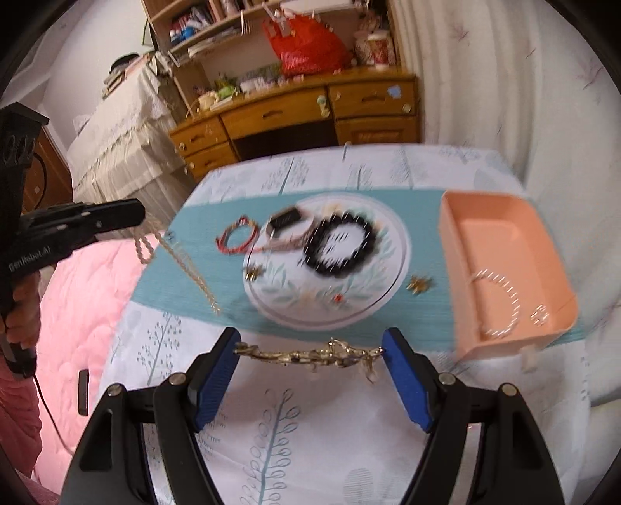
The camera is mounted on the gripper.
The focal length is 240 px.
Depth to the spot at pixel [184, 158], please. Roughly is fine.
The spot at pixel [184, 158] sits about 104 cm away.
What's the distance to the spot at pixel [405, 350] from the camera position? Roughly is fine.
I'd estimate 9 cm.
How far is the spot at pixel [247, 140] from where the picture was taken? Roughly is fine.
Around 95 cm.
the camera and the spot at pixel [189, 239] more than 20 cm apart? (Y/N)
Y
